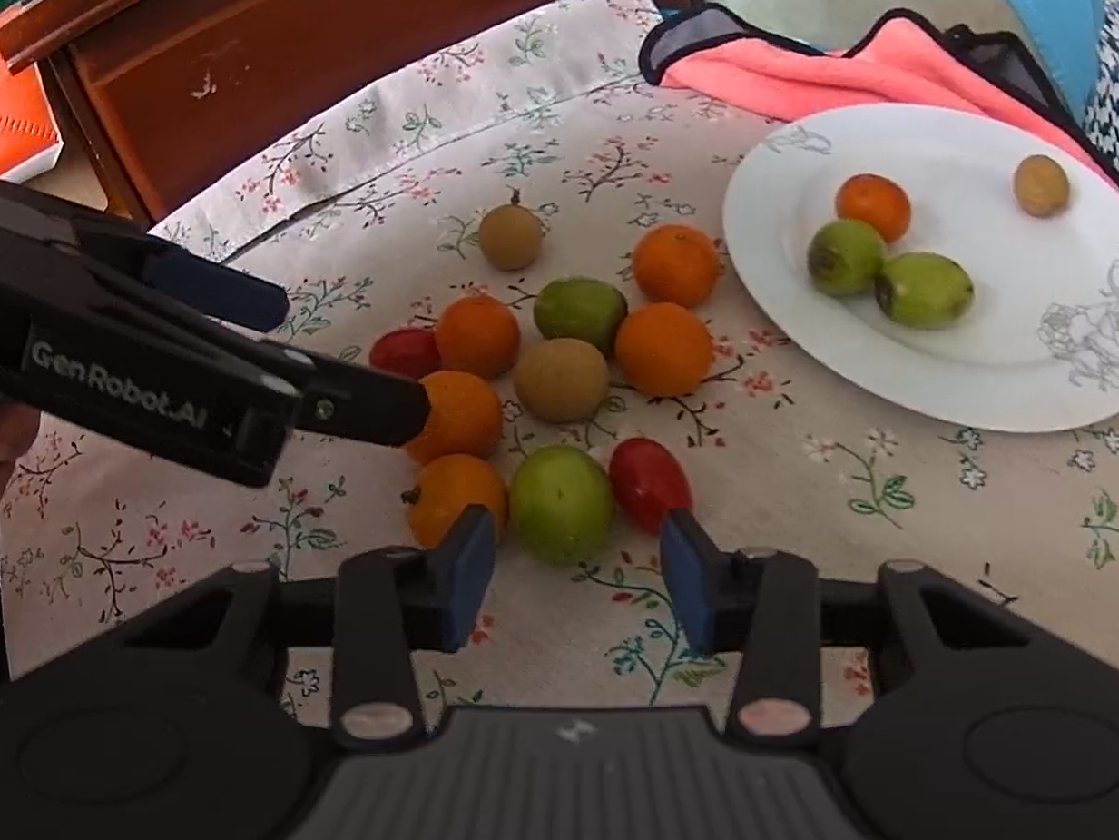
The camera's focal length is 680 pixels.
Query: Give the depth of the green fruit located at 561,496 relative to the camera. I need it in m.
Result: about 0.178 m
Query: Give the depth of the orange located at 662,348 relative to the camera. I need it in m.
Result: about 0.213 m
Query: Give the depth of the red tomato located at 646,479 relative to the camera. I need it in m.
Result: about 0.186 m
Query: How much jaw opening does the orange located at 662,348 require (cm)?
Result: about 3.2 cm
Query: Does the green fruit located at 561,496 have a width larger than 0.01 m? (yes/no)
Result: yes
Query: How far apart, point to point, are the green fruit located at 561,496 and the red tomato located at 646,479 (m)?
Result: about 0.025 m
